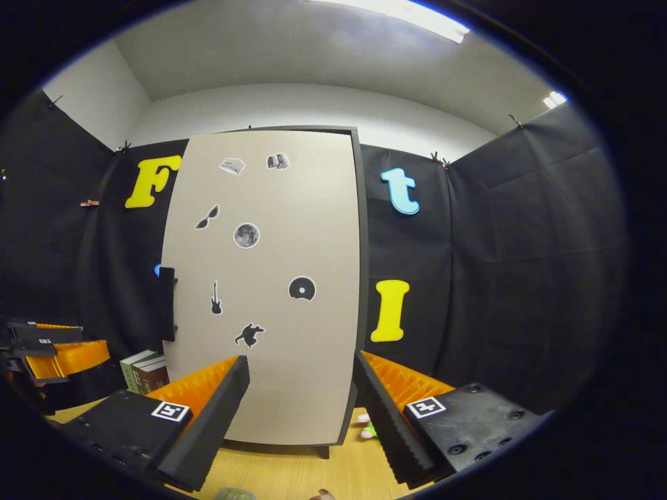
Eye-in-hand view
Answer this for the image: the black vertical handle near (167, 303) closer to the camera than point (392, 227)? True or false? true
